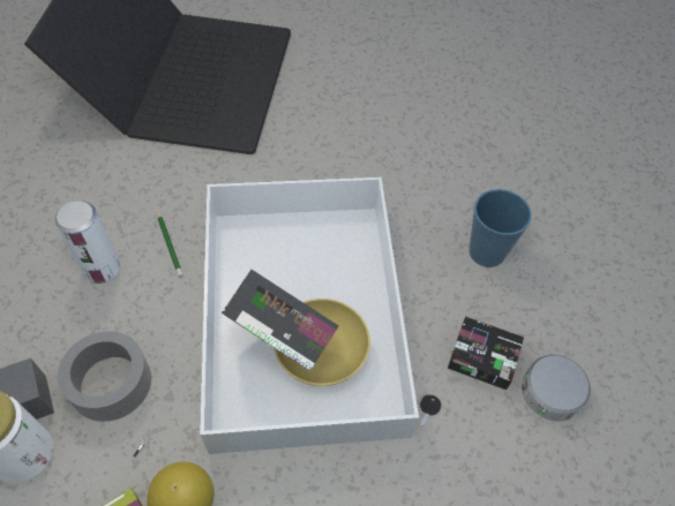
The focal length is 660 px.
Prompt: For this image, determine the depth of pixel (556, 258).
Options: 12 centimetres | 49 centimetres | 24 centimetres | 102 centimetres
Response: 102 centimetres

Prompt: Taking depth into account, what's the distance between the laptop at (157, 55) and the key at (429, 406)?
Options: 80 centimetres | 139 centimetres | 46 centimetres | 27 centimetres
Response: 80 centimetres

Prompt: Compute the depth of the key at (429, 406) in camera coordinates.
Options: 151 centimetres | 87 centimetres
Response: 87 centimetres

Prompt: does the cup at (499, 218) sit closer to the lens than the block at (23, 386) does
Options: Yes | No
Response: No

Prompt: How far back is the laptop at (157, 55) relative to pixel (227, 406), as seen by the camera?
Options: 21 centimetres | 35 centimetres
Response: 35 centimetres

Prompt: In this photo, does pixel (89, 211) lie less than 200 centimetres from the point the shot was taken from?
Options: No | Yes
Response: Yes

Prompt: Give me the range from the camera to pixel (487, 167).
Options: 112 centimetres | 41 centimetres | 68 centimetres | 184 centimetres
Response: 112 centimetres

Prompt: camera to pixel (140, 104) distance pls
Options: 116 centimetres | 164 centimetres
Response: 116 centimetres

